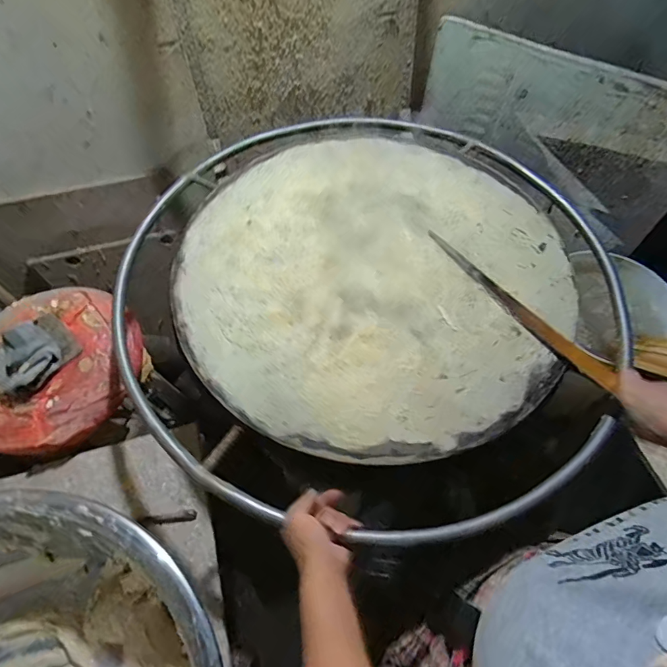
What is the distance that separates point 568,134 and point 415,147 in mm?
353

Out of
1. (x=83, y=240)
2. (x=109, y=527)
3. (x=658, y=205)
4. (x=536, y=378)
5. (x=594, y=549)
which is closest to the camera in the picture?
(x=594, y=549)

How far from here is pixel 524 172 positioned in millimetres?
835

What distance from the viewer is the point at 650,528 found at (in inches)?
10.87

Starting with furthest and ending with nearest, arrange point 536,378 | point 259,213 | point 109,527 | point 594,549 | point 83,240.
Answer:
1. point 83,240
2. point 259,213
3. point 536,378
4. point 109,527
5. point 594,549

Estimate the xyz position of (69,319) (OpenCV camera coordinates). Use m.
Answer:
(-0.498, -0.026, 0.803)

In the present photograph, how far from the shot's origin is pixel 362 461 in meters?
0.54

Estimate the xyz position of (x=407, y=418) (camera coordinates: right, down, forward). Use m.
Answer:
(0.099, 0.114, 0.567)

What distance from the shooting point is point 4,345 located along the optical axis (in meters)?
0.74

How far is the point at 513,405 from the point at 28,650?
0.77m

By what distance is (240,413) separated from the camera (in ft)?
1.89

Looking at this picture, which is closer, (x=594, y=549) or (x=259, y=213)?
(x=594, y=549)

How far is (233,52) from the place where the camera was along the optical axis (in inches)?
33.94

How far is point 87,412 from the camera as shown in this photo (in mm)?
737

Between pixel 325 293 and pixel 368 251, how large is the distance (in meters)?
0.11

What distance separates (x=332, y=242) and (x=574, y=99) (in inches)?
23.27

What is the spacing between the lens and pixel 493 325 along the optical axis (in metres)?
0.64

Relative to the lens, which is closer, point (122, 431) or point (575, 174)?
point (122, 431)

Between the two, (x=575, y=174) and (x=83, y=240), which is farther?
(x=83, y=240)

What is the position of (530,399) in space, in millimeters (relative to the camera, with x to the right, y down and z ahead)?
(268, 90, 580)

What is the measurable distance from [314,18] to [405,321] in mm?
662

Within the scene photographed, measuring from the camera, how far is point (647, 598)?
0.24 m

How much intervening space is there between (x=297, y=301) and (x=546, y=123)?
0.70 metres
